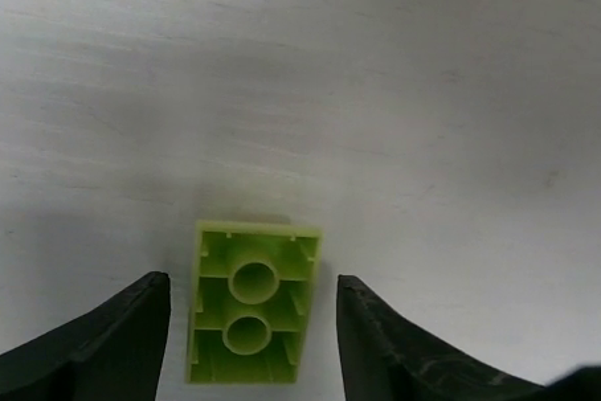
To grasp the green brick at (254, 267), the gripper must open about 0.031 m.
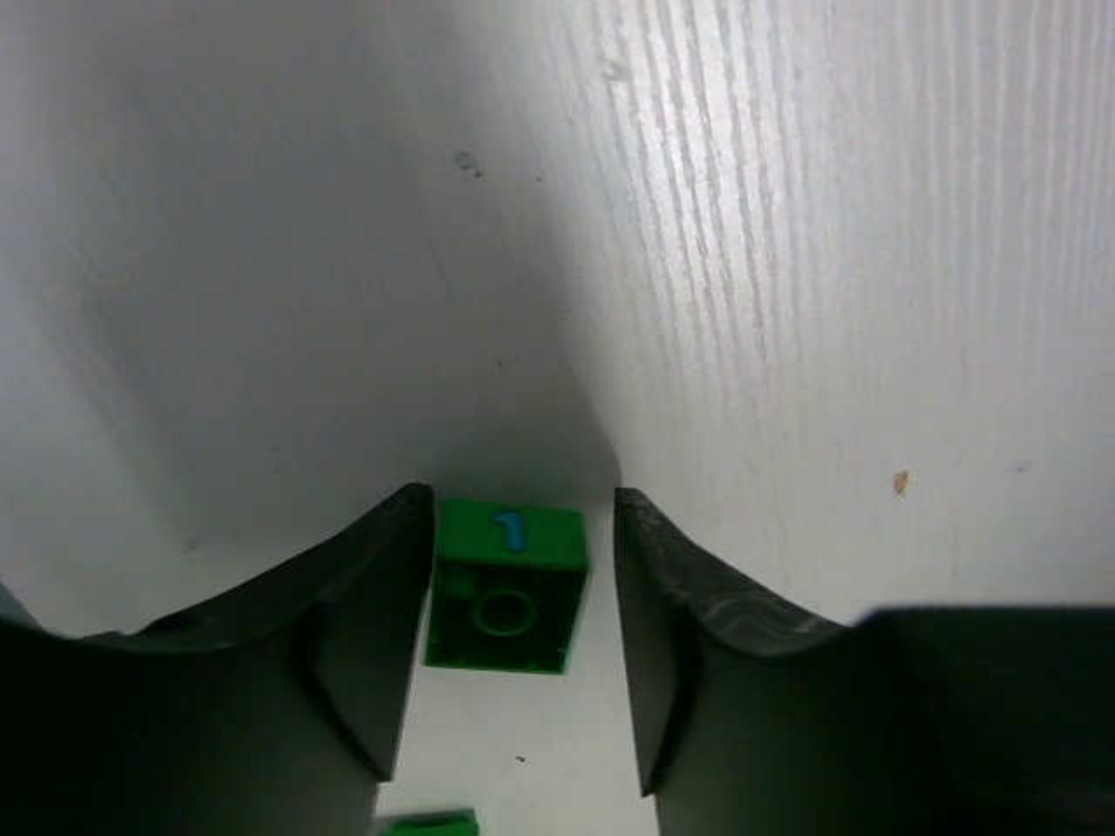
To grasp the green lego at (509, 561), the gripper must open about 0.031 m.
